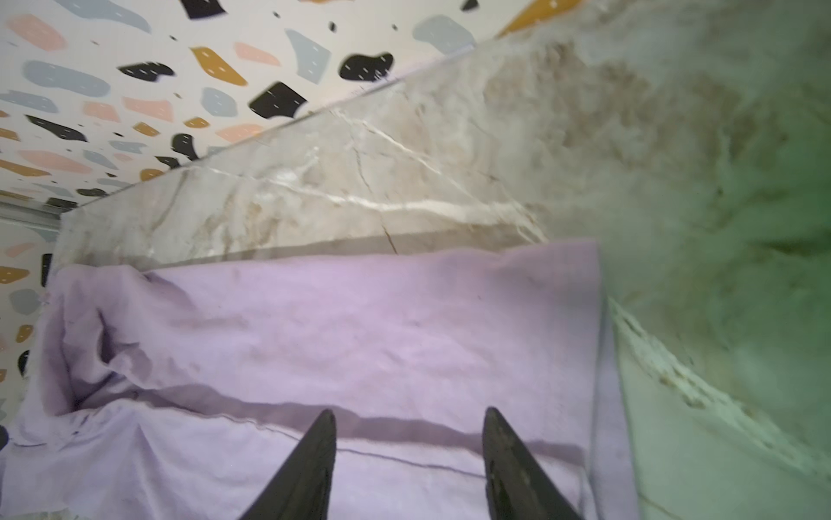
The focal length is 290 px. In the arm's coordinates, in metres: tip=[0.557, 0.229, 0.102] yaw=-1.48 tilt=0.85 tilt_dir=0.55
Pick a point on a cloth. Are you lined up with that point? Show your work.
Cloth: pixel (191, 365)
Going straight down, the gripper lands at: (469, 390)
Error right in the picture ≈ -0.254 m
Error up in the picture ≈ 0.008 m
Picture right, in the arm's axes = (cos(yaw), sin(yaw)) = (cos(-1.48), sin(-1.48)) = (0.091, -0.996)
Picture up, in the arm's axes = (-sin(yaw), cos(yaw)) = (0.996, 0.091)
Move = error right · picture right + error up · picture up = -0.254 · (0.091, -0.996) + 0.008 · (0.996, 0.091) = (-0.015, 0.254) m
New position = tip + move = (0.557, 0.229) + (-0.015, 0.254) = (0.542, 0.483) m
Distance to move = √((-0.015)² + 0.254²) = 0.254 m
Lined up (within 0.02 m)? 0.254 ≥ 0.02, so no
